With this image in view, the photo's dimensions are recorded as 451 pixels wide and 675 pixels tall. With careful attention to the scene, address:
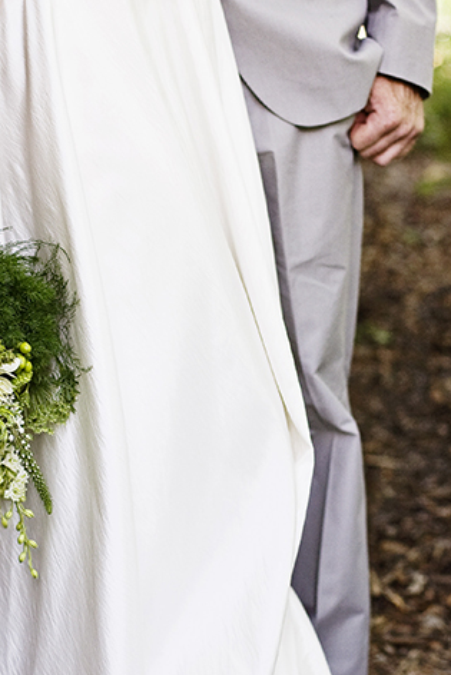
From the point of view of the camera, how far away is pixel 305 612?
100 inches

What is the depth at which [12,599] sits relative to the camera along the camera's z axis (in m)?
2.16

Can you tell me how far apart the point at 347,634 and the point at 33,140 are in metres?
1.34

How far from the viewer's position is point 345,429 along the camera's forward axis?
107 inches

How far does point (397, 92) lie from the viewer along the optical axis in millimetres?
2660

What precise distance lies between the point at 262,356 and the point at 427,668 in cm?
131

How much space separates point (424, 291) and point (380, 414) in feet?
5.67

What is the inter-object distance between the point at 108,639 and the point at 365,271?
16.8 feet

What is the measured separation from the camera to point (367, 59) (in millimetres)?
2591

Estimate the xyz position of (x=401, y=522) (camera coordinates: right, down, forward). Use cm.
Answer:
(57, 61, 412)

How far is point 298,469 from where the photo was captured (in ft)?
7.64

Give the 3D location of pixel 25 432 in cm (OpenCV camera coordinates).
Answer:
(-32, 15, 200)

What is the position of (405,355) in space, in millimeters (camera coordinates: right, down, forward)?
(810, 81, 5676)

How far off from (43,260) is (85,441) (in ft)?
1.02

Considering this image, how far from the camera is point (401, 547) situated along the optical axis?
3946 mm

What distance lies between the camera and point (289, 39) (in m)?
2.52

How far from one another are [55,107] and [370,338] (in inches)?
156

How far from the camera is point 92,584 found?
6.69ft
